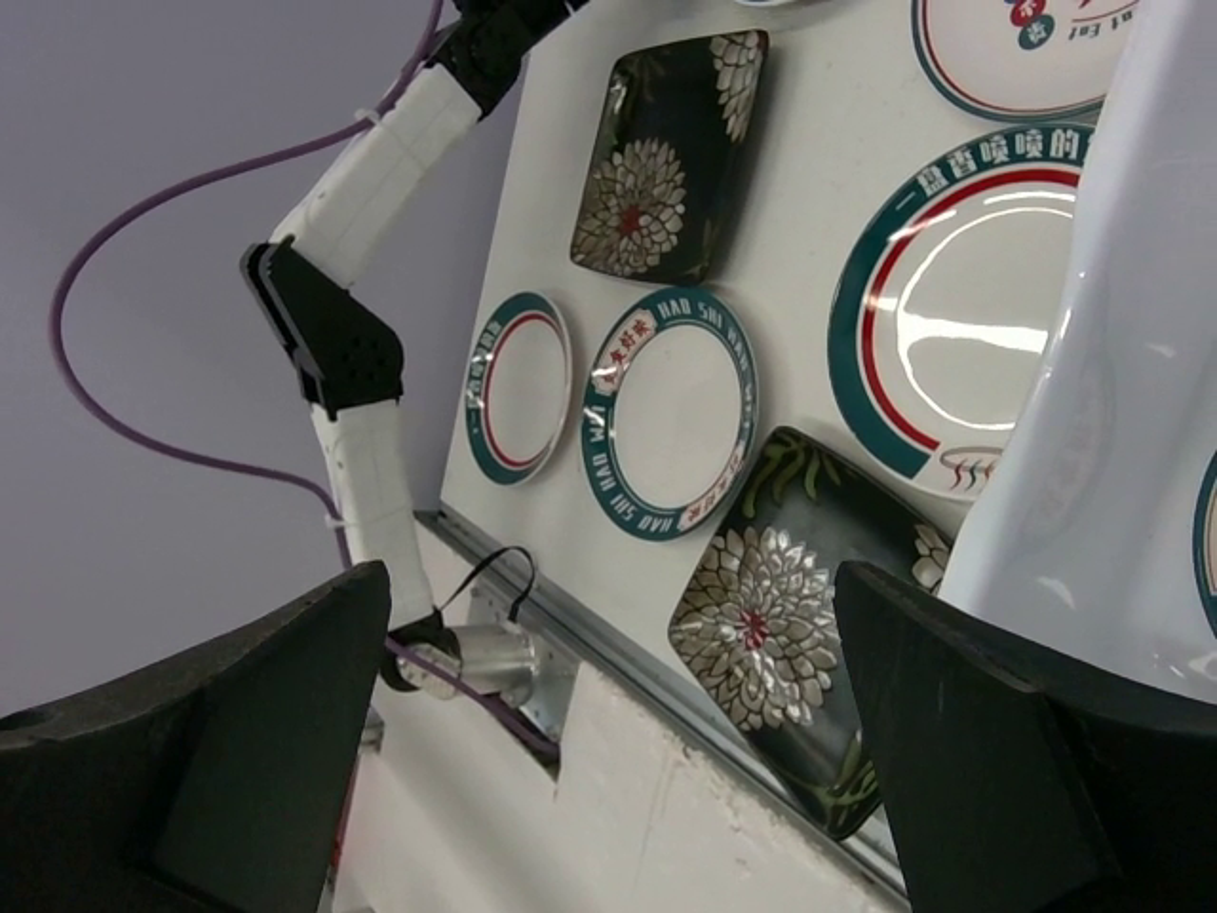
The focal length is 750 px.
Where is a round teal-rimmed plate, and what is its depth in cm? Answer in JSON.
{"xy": [670, 394], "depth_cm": 60.7}
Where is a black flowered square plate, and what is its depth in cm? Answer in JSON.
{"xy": [677, 105], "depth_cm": 61.7}
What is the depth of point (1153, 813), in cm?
6.1
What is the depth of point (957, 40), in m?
0.442
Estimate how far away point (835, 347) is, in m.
0.472
